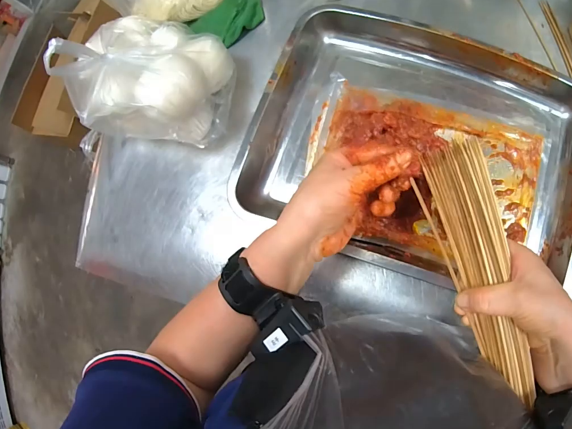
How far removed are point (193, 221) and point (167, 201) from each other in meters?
0.050

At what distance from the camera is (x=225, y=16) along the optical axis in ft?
1.503

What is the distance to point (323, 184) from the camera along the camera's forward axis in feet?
0.877

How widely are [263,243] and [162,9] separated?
0.415m

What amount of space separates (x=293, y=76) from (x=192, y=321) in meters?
0.300

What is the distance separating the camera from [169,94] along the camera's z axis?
34.6cm

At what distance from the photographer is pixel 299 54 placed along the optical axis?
1.339 ft

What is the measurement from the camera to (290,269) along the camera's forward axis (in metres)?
0.281

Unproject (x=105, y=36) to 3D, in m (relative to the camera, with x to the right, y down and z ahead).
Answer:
(-0.244, -0.232, 0.371)

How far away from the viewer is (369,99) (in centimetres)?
40.3

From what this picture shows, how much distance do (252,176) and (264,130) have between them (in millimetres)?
56

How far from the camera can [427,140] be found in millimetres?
352

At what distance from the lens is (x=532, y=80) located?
1.085 feet

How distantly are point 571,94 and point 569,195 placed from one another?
0.142 metres

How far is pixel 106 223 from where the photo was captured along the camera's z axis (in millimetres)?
489

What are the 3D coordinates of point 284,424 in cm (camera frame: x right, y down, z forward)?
(-0.5, 11.3, 16.7)

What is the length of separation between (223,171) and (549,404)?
439 mm

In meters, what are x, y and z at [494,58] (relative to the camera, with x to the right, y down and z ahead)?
(0.240, -0.197, 0.338)
